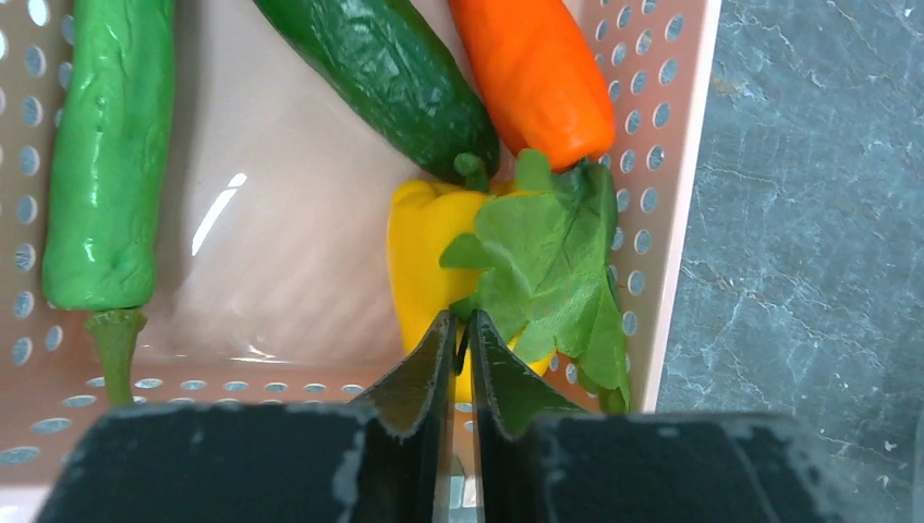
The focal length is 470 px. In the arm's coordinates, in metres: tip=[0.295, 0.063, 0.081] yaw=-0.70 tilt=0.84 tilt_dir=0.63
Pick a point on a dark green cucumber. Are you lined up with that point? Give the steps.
Dark green cucumber: at (364, 40)
Where the gripper would land if lowered vertically: (462, 321)
Gap right in the image ≈ -0.027 m
Gap up in the image ≈ 0.095 m
Image right, in the arm's axes = (cos(yaw), sin(yaw)) = (cos(-0.70), sin(-0.70)) = (0.765, -0.644)
Image up, in the arm's axes = (-sin(yaw), cos(yaw)) = (0.644, 0.765)
Move = gap right × image right + gap up × image up = -0.027 × (0.765, -0.644) + 0.095 × (0.644, 0.765) = (0.041, 0.090) m
Goal = tip + move = (0.295, 0.063) + (0.041, 0.090) = (0.336, 0.153) m
Length of the move = √(0.041² + 0.090²) = 0.099 m
Lined up (within 0.02 m)? 0.099 ≥ 0.02, so no
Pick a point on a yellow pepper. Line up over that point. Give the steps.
Yellow pepper: at (434, 207)
Where the gripper would land if lowered vertically: (462, 321)
Gap right in the image ≈ -0.005 m
Gap up in the image ≈ 0.037 m
Image right, in the arm's axes = (cos(yaw), sin(yaw)) = (cos(-0.70), sin(-0.70)) = (0.765, -0.644)
Image up, in the arm's axes = (-sin(yaw), cos(yaw)) = (0.644, 0.765)
Move = gap right × image right + gap up × image up = -0.005 × (0.765, -0.644) + 0.037 × (0.644, 0.765) = (0.020, 0.032) m
Goal = tip + move = (0.295, 0.063) + (0.020, 0.032) = (0.315, 0.095) m
Length of the move = √(0.020² + 0.032²) = 0.038 m
Lined up before the move (within 0.02 m)? 0.038 ≥ 0.02, so no
